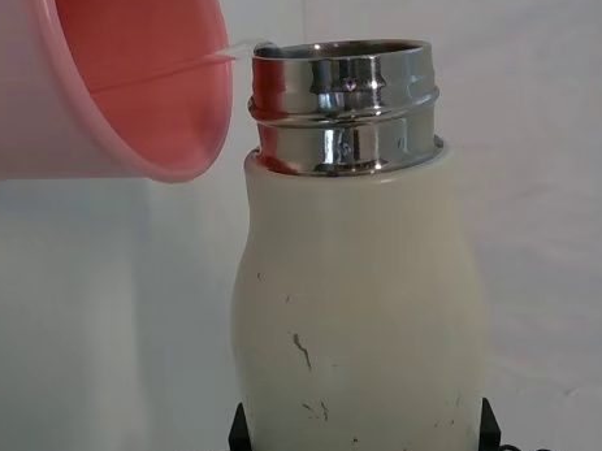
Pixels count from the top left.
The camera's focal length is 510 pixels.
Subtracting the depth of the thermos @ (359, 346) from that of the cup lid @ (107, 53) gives 0.041 meters.
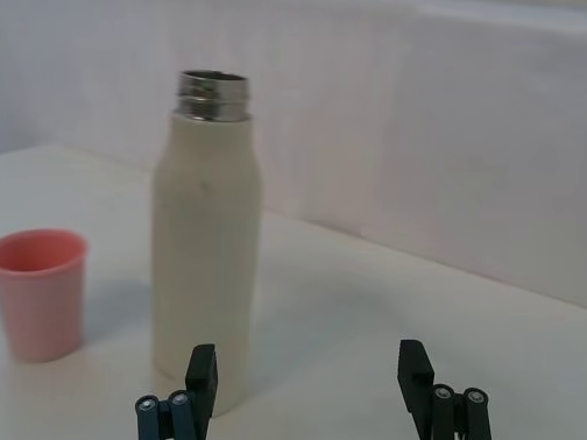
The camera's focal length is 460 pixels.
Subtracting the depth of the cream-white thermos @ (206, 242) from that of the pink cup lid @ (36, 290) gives 0.051 meters.
